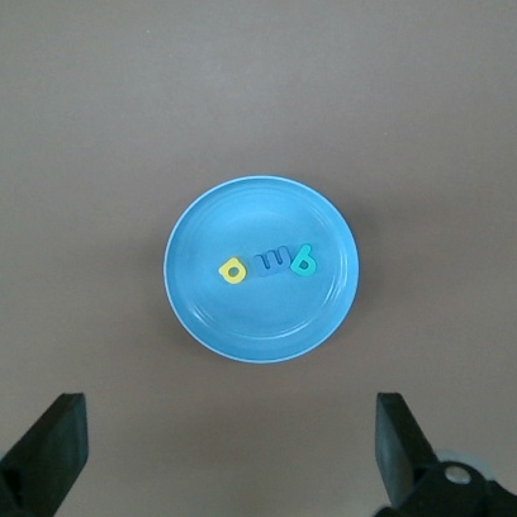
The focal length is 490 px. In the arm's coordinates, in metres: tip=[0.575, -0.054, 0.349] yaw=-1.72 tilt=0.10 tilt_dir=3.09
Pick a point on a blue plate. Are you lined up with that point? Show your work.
Blue plate: pixel (261, 257)
Where the gripper would land: (250, 213)
Offset right in the image: about 0.011 m
Offset up in the image: about -0.046 m
Image right, in the arm's axes = (cos(yaw), sin(yaw)) = (cos(-1.72), sin(-1.72)) = (-0.149, -0.989)
Image up, in the arm's axes = (-sin(yaw), cos(yaw)) = (0.989, -0.149)
Move = offset right * image right + offset up * image up = 0.011 * (-0.149, -0.989) + (-0.046) * (0.989, -0.149) = (-0.047, -0.004) m
Target = tip + move = (0.575, -0.054) + (-0.047, -0.004) = (0.528, -0.058) m
Length of the move = sqrt((-0.047)^2 + (-0.004)^2) = 0.047 m
Lined up (within 0.02 m)? 0.047 >= 0.02, so no
